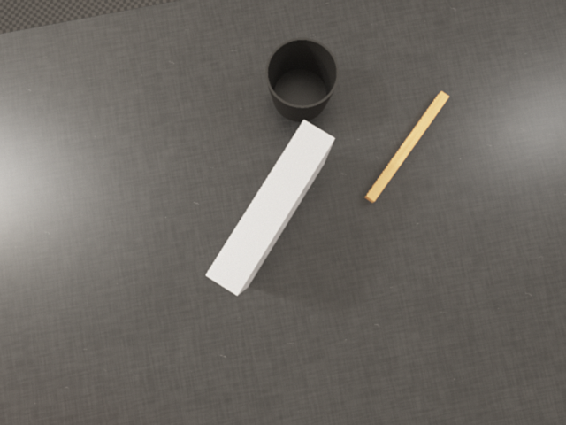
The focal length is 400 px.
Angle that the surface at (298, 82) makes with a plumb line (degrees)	90 deg
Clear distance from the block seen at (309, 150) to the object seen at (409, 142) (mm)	54 mm
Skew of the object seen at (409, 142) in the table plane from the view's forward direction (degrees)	38 deg
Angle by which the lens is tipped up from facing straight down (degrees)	6 deg
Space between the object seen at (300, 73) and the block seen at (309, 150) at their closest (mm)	25 mm
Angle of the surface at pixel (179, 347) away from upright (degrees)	90 deg
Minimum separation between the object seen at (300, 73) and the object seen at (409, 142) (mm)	88 mm
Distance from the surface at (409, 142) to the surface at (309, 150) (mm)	138 mm
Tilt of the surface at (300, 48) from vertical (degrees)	5 deg
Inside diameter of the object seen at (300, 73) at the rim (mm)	65 mm
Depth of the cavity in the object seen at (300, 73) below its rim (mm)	50 mm
